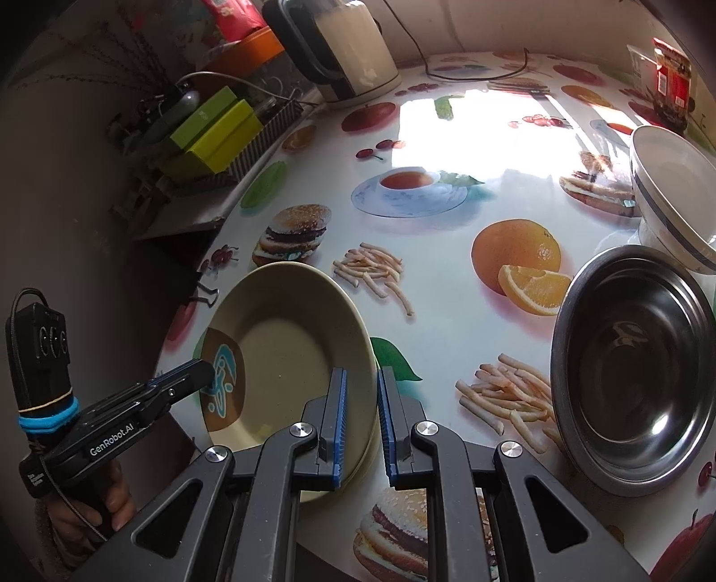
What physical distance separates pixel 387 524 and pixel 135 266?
43.02 inches

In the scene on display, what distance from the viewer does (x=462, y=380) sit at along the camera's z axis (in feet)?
0.486

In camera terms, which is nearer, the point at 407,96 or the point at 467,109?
the point at 467,109

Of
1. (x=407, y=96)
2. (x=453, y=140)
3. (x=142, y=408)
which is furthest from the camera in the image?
(x=407, y=96)

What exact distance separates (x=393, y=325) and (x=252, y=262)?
0.182 meters

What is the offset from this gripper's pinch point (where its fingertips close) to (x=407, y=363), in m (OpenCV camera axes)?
(0.030, 0.000, 0.038)

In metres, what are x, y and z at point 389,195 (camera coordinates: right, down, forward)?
(0.029, -0.099, 0.236)

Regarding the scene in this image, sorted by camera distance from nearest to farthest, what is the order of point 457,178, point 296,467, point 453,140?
1. point 296,467
2. point 457,178
3. point 453,140

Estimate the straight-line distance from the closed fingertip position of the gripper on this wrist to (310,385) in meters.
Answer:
0.036

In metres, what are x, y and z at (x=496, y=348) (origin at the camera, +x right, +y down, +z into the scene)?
(0.082, 0.026, 0.147)

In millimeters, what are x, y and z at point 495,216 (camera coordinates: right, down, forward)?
(104, -66, 181)

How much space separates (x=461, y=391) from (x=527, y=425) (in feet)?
0.150

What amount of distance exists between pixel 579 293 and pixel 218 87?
0.649 m

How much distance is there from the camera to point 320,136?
0.352m

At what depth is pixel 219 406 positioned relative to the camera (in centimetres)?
16.9

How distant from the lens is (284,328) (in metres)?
0.168

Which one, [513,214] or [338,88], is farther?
[338,88]

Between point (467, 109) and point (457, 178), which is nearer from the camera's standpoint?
point (457, 178)

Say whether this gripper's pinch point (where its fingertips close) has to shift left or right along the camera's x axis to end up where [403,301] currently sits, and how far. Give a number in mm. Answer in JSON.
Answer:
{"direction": "right", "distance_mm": 30}

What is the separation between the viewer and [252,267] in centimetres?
27.9

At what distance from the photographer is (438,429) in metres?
0.077

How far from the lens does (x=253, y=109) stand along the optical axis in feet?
1.327

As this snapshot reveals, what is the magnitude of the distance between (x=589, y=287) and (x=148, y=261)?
1.162m

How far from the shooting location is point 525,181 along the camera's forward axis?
18.2 centimetres

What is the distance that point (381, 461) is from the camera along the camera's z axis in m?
0.146

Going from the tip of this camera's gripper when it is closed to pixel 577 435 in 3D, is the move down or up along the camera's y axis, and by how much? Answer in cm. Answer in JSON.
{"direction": "down", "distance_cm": 1.9}

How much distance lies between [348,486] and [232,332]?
133 millimetres
